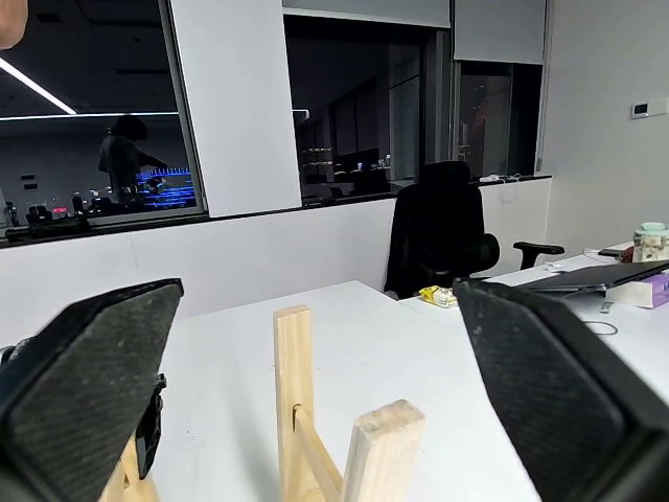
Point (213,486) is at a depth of 16 in.
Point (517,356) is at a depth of 3 in.
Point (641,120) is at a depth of 65 in.
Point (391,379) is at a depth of 22 in.
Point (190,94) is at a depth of 51 in.
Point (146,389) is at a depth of 3 in.
